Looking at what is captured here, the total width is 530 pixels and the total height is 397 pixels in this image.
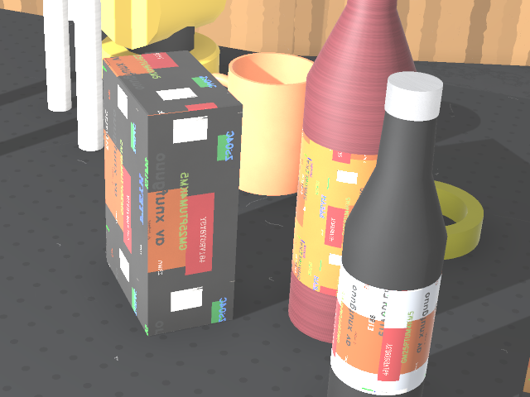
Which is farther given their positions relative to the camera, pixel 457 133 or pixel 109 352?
pixel 457 133

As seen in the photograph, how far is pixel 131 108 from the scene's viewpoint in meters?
0.678

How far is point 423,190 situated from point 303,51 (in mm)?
3169

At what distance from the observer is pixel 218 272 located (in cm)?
72.2

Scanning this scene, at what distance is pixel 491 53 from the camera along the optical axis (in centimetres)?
370.9

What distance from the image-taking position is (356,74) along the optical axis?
2.102 ft

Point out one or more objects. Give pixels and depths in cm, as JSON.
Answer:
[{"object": "box", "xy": [171, 188], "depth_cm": 67.5}, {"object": "bottle", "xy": [392, 255], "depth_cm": 57.0}]

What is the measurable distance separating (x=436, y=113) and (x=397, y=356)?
149 mm

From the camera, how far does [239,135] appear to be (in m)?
0.677

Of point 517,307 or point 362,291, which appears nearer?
point 362,291

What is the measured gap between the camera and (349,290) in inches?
23.50

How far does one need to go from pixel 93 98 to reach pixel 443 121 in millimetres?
380

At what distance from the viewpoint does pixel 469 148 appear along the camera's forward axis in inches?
41.01

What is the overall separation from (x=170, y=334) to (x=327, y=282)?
11.9cm

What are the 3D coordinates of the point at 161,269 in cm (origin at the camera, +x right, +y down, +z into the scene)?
(-7.1, 4.9, 70.1)

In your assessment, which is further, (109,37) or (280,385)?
(109,37)

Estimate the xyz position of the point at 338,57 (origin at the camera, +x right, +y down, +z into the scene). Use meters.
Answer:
(0.047, -0.090, 0.646)

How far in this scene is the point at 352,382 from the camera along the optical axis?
2.030 feet
